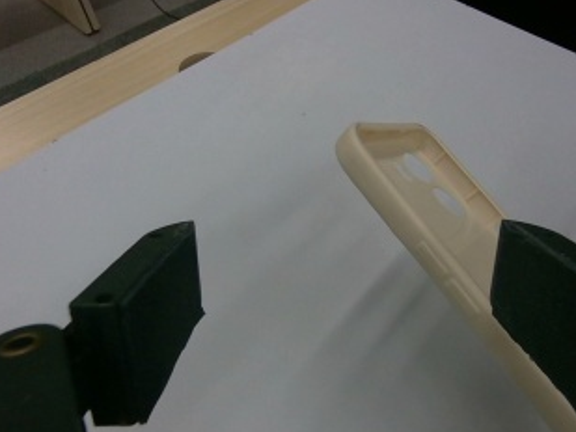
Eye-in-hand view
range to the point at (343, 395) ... 0.211 m
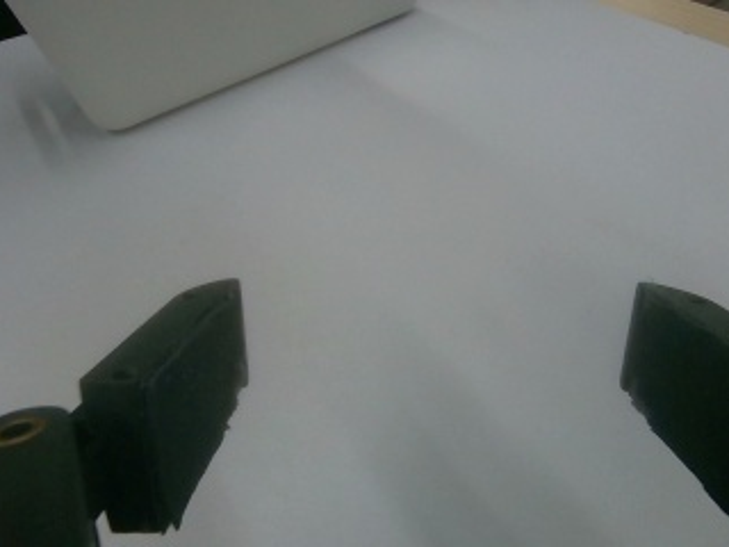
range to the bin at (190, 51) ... 0.313 m
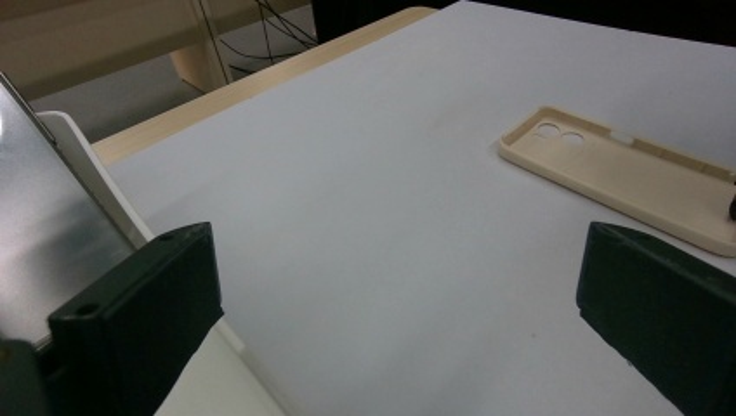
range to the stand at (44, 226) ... 0.200 m
